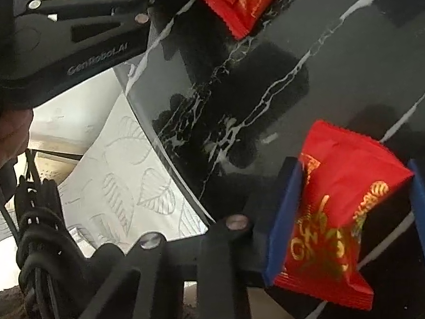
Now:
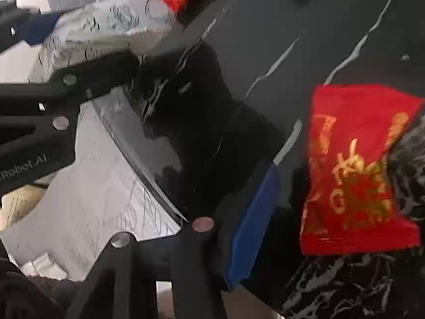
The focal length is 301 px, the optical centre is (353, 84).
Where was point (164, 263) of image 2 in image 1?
on the gripper
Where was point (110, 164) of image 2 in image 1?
[149, 145]
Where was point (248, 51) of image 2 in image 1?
[356, 105]
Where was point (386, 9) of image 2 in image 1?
out of view
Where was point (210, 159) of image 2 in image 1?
hidden
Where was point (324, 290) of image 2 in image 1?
out of view
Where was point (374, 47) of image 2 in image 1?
out of view
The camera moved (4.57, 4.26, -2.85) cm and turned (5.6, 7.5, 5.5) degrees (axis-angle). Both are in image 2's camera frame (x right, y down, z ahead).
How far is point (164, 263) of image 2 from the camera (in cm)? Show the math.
In image 1: it moves with the camera, so can't triangulate
Estimated depth: about 5.9 cm
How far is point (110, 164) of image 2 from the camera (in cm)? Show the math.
In image 1: (149, 145)
Lens distortion: too large to triangulate
Estimated depth: about 43.7 cm
